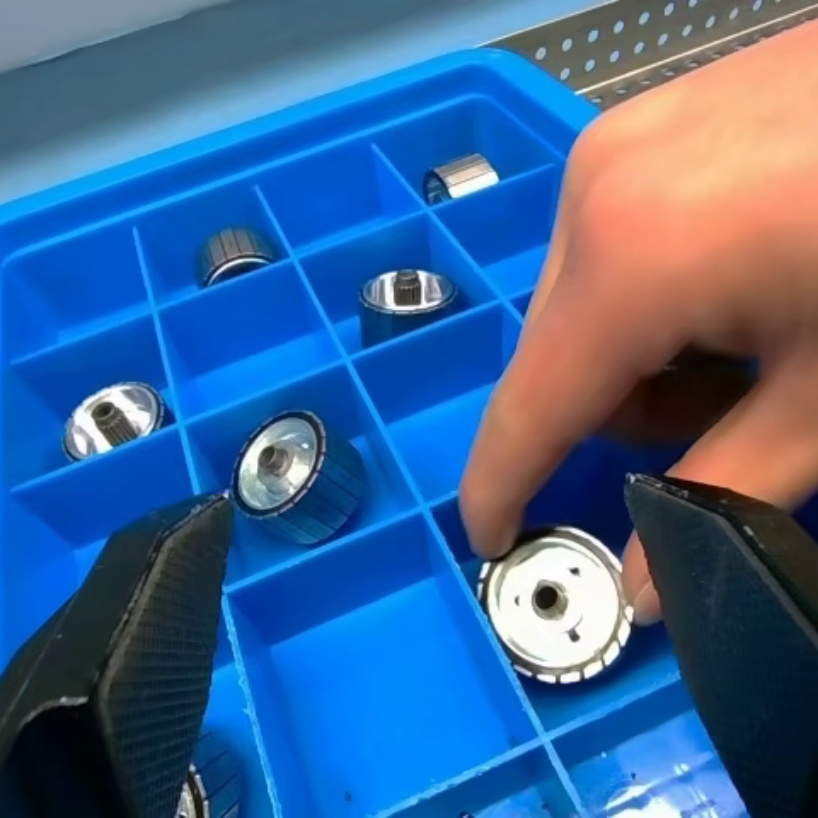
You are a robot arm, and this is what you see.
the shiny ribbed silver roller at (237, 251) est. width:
3 cm
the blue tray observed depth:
17 cm
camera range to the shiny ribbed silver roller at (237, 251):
24 cm
